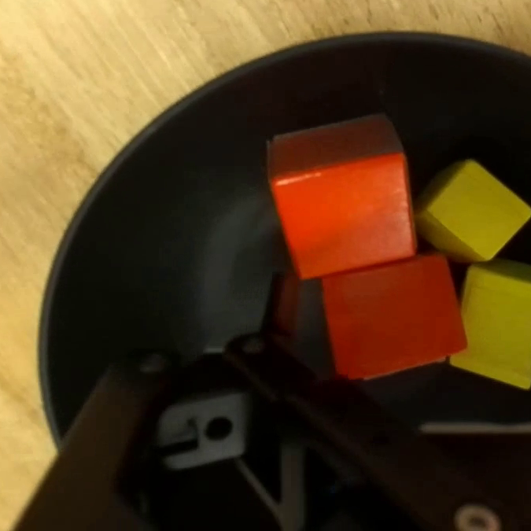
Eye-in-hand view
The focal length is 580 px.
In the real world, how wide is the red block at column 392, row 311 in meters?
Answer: approx. 0.040 meters
